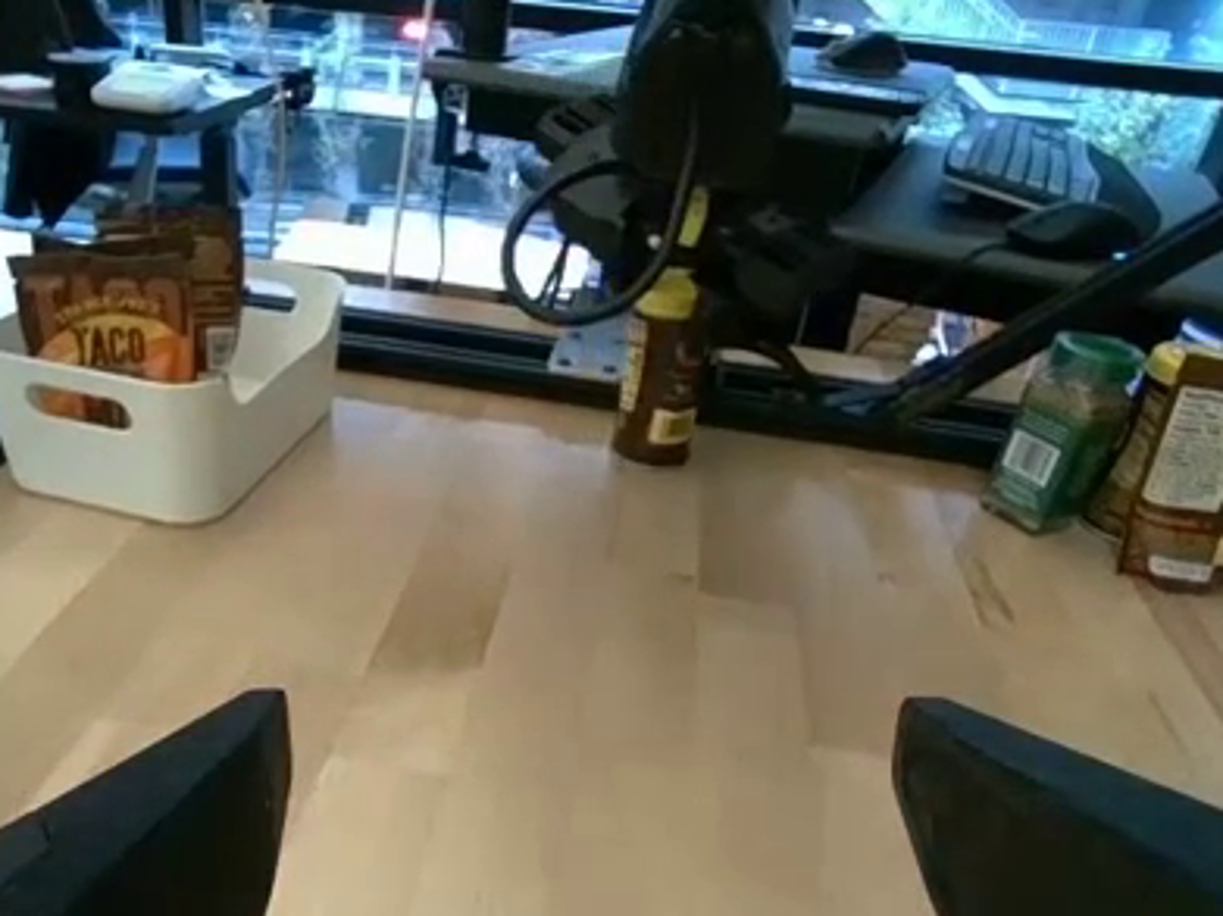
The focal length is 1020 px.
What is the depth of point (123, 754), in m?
0.382
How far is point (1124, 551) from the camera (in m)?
0.547
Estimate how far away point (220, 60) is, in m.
2.278
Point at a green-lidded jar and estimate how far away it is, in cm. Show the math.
Location: (1074, 411)
Endpoints: (1026, 529), (1104, 338)
Span in pixels = √((1104 - 1026)² + (529 - 338)²) = 206 px
Real span ≈ 11.1 cm
Depth = focal length × real span / span in pixels = 1020 × 11.1 / 206 = 55.0 cm
